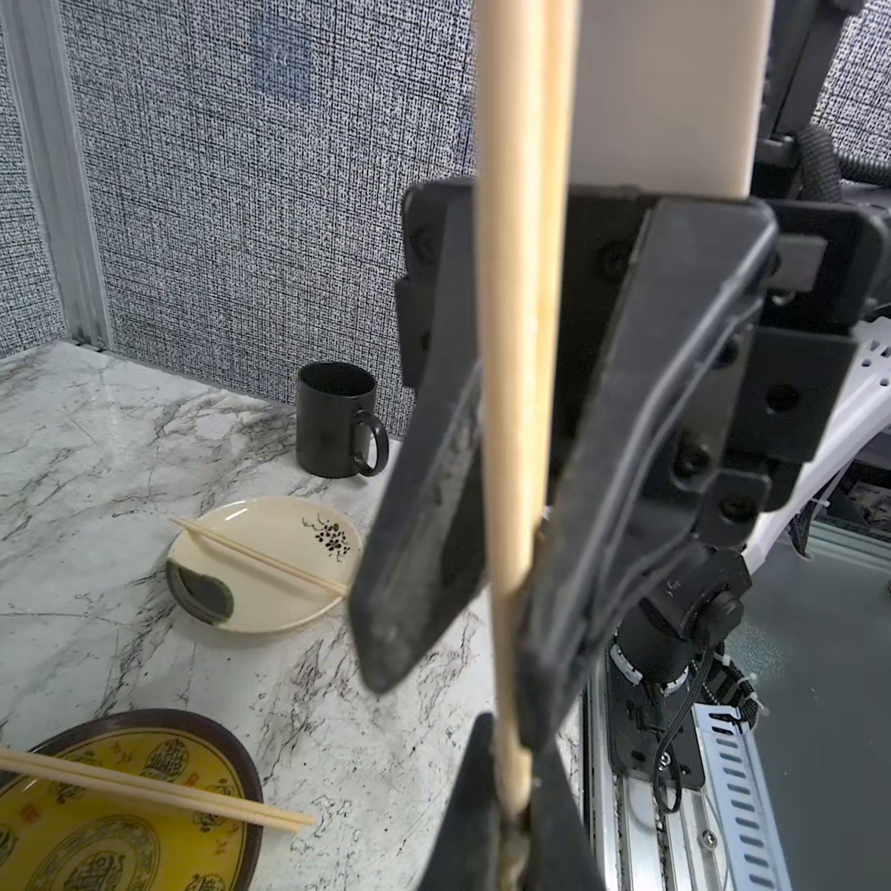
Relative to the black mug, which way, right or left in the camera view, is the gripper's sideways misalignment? right
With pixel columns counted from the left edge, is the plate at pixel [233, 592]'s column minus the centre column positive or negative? negative
